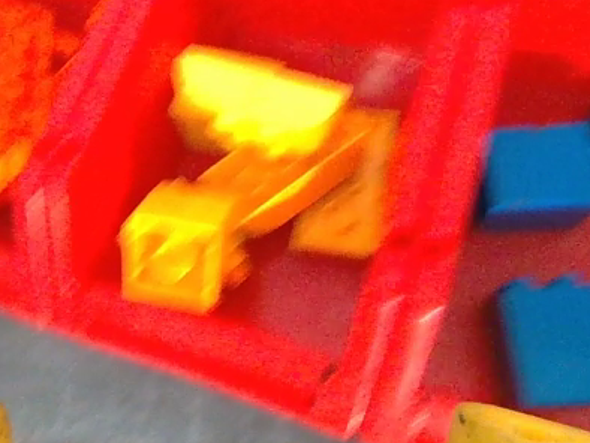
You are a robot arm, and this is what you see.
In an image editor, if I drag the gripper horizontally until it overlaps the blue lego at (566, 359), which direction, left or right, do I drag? Right.
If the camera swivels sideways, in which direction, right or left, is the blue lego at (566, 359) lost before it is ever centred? Left.
